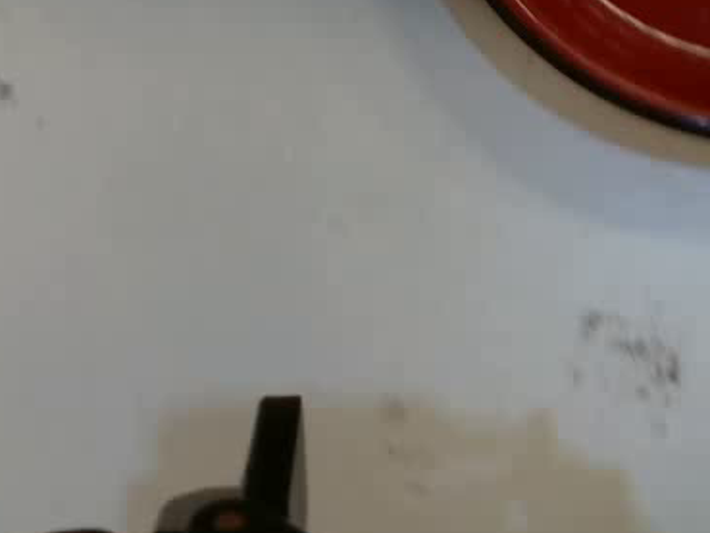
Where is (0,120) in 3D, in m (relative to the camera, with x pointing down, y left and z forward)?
(-0.052, 0.126, 0.411)

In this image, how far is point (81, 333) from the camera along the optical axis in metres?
0.41

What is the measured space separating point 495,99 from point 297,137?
6.9cm

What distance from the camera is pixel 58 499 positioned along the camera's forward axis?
40.4 cm

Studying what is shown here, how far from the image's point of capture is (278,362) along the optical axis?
39.6cm

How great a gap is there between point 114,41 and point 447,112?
0.12 meters

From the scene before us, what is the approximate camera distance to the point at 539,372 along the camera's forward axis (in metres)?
0.39

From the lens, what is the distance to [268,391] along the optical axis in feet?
1.30

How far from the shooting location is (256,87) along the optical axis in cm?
40.0

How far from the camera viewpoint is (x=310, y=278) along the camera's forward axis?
1.298 ft

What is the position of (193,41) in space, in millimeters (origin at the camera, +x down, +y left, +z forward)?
(-79, 57, 404)

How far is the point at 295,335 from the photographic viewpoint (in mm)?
396

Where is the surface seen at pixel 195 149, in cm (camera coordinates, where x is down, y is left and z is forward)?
(-4.1, 5.5, 40.2)

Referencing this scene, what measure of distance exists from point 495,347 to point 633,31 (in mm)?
112

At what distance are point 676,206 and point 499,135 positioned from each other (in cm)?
6.2

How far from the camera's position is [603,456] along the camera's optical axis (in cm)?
38.2

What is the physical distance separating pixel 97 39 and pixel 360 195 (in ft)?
0.36

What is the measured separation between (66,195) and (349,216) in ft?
0.33
